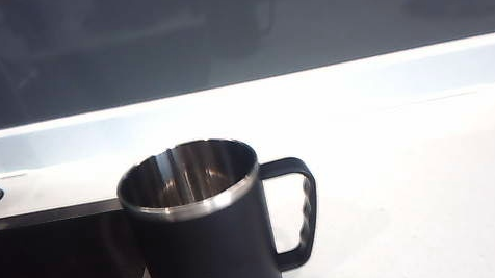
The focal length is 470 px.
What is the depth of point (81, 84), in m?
0.552
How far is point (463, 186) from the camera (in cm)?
39.8
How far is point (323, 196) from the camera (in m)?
0.425
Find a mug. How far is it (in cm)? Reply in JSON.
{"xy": [208, 241], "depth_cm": 25.5}
